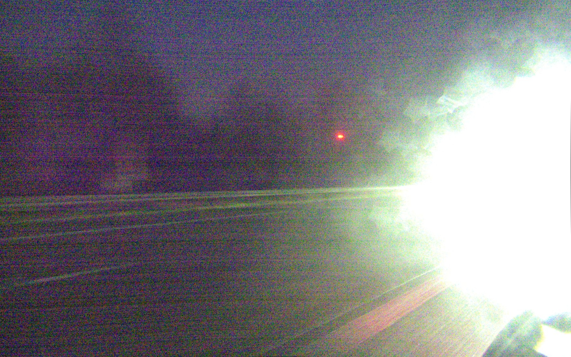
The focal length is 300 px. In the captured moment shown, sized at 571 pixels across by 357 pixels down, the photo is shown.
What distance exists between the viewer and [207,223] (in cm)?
893

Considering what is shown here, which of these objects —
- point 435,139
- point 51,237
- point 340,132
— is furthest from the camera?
point 435,139

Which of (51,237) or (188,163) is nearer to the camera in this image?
(51,237)

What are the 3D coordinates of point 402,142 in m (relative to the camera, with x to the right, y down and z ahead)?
(20.86, -5.49, 50.85)

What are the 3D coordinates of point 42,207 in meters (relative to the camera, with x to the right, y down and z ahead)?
(-9.57, 1.25, 11.83)

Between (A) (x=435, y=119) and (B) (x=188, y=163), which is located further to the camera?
(A) (x=435, y=119)

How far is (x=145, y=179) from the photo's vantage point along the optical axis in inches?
711

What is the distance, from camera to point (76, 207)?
1315cm

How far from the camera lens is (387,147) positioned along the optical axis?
4409 cm

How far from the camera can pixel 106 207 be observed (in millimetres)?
13080

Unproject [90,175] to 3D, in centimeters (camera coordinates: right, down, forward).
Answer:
(-1166, 3, 1800)

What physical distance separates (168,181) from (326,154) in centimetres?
2093

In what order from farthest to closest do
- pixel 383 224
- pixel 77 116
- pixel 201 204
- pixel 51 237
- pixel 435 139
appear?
pixel 435 139 > pixel 77 116 > pixel 201 204 > pixel 383 224 > pixel 51 237

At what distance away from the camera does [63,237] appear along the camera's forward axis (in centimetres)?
699

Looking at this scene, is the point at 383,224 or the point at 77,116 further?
the point at 77,116

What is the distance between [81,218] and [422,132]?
49101 millimetres

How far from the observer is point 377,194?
75.1ft

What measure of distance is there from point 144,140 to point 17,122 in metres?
6.84

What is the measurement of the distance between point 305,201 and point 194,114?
41.3ft

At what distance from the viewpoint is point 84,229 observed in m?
8.07

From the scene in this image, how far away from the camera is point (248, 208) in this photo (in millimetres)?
13170

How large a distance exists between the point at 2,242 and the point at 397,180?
37.3 metres

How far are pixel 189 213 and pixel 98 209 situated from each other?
4.96 m
